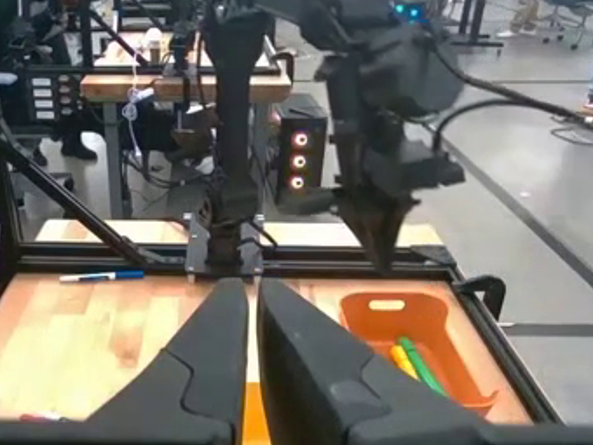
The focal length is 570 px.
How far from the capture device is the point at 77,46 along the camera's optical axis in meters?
2.098

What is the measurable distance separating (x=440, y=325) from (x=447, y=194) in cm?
240.9

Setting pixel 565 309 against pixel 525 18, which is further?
pixel 525 18

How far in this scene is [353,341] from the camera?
81 mm

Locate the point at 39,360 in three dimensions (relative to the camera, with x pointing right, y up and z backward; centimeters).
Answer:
(-33.2, -17.9, -69.0)

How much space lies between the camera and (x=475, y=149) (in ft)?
12.241

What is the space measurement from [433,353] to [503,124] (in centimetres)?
370.5

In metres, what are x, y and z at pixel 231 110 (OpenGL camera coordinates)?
(-0.092, 0.154, -0.779)

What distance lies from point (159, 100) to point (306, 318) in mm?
1986

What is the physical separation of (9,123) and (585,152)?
3.327 meters

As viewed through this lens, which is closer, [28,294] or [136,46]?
[28,294]

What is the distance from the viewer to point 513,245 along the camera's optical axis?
8.745 ft

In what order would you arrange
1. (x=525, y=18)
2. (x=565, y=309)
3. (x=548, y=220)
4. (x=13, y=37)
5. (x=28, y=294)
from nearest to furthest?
(x=28, y=294) < (x=13, y=37) < (x=565, y=309) < (x=548, y=220) < (x=525, y=18)

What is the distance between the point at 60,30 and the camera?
2025 millimetres

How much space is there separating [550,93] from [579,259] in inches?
90.74

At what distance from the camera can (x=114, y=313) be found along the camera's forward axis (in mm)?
791

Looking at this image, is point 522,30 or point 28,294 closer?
point 28,294

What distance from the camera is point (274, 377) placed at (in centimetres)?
9.2

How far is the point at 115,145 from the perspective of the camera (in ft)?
6.620

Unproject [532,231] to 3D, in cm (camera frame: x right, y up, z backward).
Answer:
(105.6, -4.0, -280.6)

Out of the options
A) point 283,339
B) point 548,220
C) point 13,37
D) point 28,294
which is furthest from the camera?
point 548,220

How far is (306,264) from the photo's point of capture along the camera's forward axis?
0.931 metres

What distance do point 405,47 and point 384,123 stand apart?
0.068m
